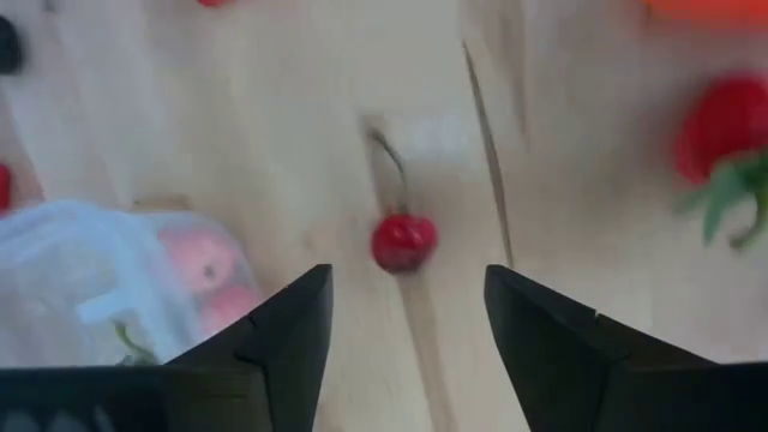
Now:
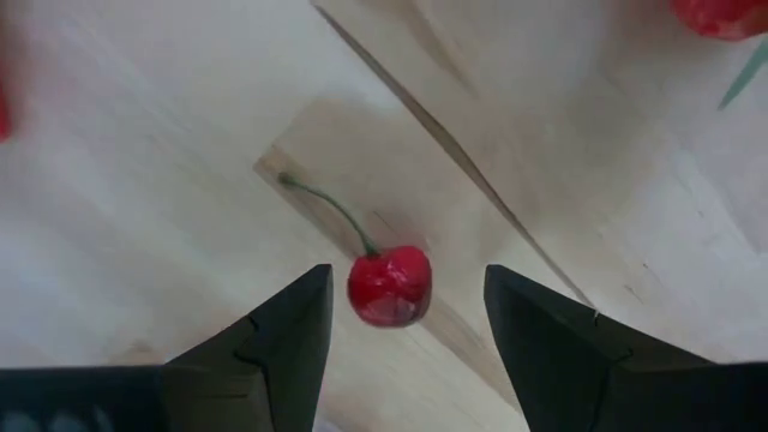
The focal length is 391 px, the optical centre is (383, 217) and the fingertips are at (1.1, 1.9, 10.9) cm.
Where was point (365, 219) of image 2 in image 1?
[413, 188]
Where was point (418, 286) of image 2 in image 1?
[422, 249]
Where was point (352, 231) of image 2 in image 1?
[396, 190]
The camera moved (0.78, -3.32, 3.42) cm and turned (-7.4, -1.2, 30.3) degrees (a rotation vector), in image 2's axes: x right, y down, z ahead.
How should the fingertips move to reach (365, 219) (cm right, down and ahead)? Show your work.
Match in image 1: (413, 188)
Lens distortion: small
Corrected for the turn = (413, 188) rotated by (7.4, 1.2, -30.3) degrees = (389, 125)
Shift in y = 125 - 219 = -94 px
Pixels from centre = 125 - 217 = -92 px
Depth = (focal length * move down - pixels from centre * move ahead) / shift = (391 * (-3.32) - (-92) * 3.42) / (-94) = (-1298.12 - (-314.64)) / (-94) = -983.48 / (-94) = 10.5 cm
Right of the camera = (x - centre x) * depth / focal length = (365 - 383) * 10.5 / 391 = -0.5 cm
Down from the camera = (y - centre y) * depth / focal length = (219 - 217) * 10.5 / 391 = 0.1 cm
From the fingertips = (right, down, depth) - fingertips = (-0.5, 0.1, 10.5) - (1.1, 1.9, 10.9) = (-1.6, -1.8, -0.4) cm
Between the fingers? no
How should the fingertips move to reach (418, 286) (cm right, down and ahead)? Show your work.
Match in image 1: (422, 249)
Lens distortion: small
Corrected for the turn = (422, 249) rotated by (7.4, 1.2, -30.3) degrees = (428, 174)
Shift in y = 174 - 286 = -112 px
Pixels from centre = 174 - 217 = -43 px
Depth = (focal length * move down - pixels from centre * move ahead) / shift = (391 * (-3.32) - (-43) * 3.42) / (-112) = (-1298.12 - (-147.06)) / (-112) = -1151.06 / (-112) = 10.3 cm
Right of the camera = (x - centre x) * depth / focal length = (418 - 383) * 10.3 / 391 = 0.9 cm
Down from the camera = (y - centre y) * depth / focal length = (286 - 217) * 10.3 / 391 = 1.8 cm
From the fingertips = (right, down, depth) - fingertips = (0.9, 1.8, 10.3) - (1.1, 1.9, 10.9) = (-0.2, -0.1, -0.6) cm
Between the fingers? yes
